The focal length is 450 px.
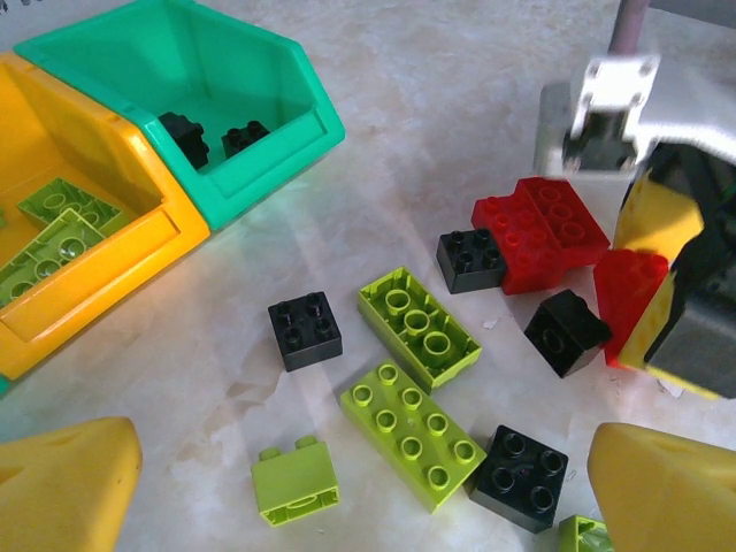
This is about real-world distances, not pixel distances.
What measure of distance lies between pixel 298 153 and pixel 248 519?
21.1 cm

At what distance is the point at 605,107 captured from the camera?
146mm

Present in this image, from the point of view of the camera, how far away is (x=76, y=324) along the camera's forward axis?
221 millimetres

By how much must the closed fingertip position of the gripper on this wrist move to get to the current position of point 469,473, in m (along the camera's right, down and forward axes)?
(0.045, 0.047, 0.096)

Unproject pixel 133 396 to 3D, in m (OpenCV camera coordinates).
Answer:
(-0.117, 0.060, 0.231)

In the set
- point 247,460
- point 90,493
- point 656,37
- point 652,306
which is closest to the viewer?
point 90,493

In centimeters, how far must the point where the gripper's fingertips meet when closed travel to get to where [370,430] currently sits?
11.4

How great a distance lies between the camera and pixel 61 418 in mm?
224

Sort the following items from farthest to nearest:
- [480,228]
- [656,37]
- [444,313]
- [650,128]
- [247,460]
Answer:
[656,37]
[480,228]
[444,313]
[247,460]
[650,128]

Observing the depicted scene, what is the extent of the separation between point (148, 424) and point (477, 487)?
0.158 m

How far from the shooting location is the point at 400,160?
0.345 metres

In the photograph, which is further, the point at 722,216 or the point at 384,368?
the point at 384,368

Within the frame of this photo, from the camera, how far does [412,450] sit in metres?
0.195

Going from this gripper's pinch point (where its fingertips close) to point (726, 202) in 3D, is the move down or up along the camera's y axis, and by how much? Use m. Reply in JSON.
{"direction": "up", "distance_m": 0.061}

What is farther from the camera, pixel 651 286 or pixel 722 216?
pixel 651 286

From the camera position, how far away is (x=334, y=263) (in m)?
0.284

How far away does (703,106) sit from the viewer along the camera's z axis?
156 mm

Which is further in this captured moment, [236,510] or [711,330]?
[236,510]

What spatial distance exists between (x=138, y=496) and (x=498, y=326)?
0.656ft

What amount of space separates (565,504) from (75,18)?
1.971 ft

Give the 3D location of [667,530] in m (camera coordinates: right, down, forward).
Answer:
(0.050, 0.040, 0.072)

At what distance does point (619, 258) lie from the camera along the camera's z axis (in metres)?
0.239

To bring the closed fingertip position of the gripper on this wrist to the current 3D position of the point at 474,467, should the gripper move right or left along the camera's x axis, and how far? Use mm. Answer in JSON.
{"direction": "right", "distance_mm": 48}

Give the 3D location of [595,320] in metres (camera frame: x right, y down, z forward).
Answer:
(0.116, 0.020, 0.222)

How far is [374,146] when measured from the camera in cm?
35.5

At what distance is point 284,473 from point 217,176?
6.67 inches

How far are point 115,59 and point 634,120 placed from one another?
34.7 cm
